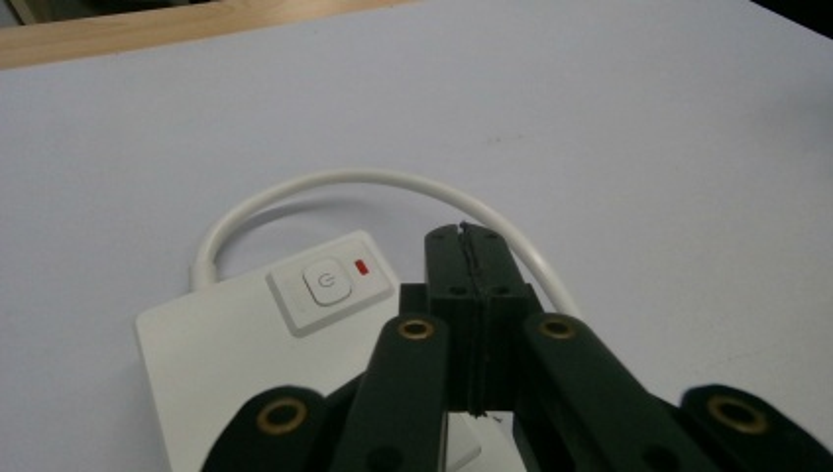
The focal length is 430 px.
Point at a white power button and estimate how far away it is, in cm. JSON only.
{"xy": [325, 278], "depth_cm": 15.2}
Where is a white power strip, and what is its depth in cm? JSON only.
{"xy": [279, 327], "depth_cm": 14.1}
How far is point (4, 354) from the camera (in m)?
0.149
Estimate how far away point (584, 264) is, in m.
0.206
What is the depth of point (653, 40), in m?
0.374
